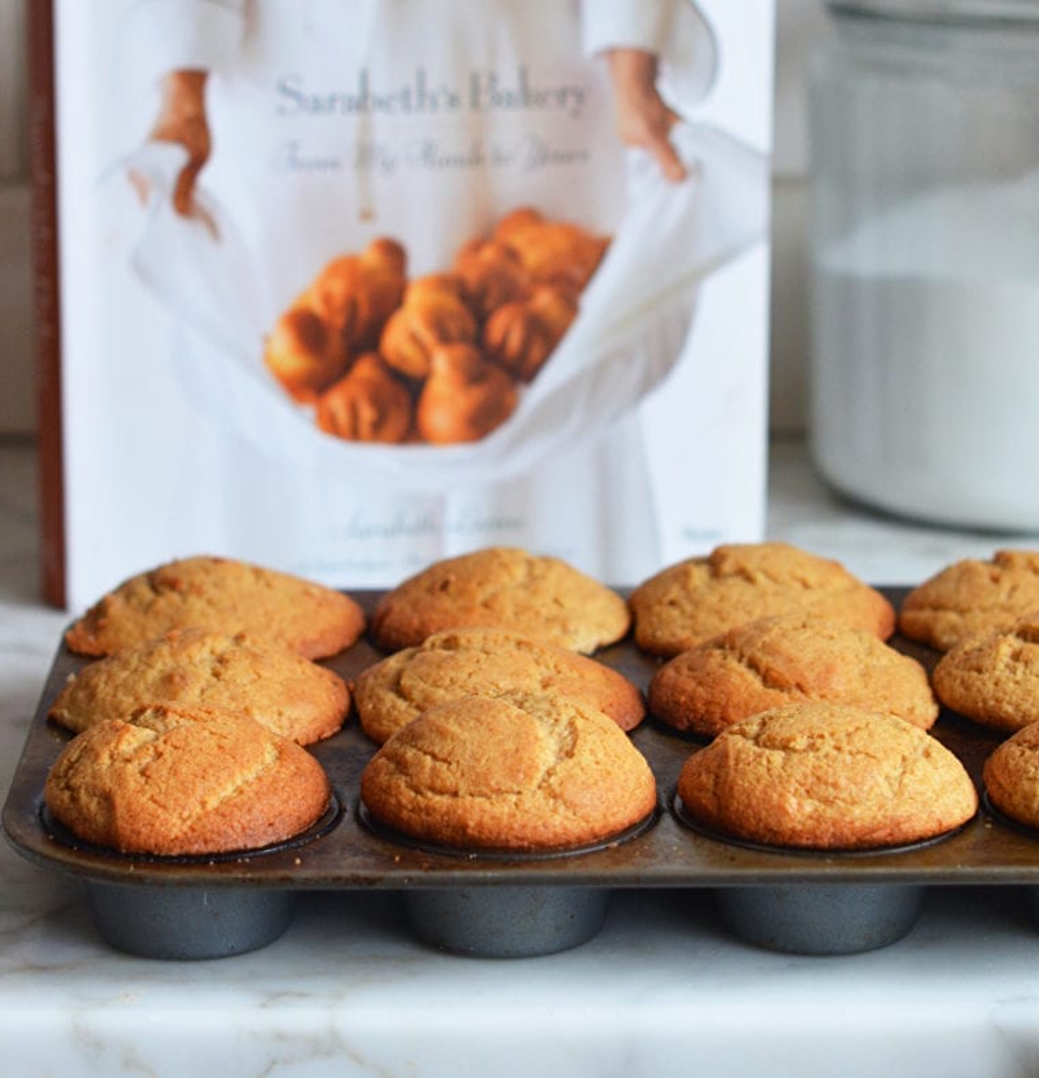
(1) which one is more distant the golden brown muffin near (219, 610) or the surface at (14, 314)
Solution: The surface at (14, 314) is the farther one.
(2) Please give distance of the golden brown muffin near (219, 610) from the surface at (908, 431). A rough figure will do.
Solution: That's roughly 11 in.
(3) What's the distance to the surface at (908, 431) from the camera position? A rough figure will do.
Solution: About 39 in from the camera.
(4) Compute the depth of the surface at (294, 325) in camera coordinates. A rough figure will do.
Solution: I'd say 36 in.
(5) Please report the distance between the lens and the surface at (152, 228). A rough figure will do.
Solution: Roughly 36 in.
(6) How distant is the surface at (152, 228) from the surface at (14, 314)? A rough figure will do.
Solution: Around 8 in, point to point.
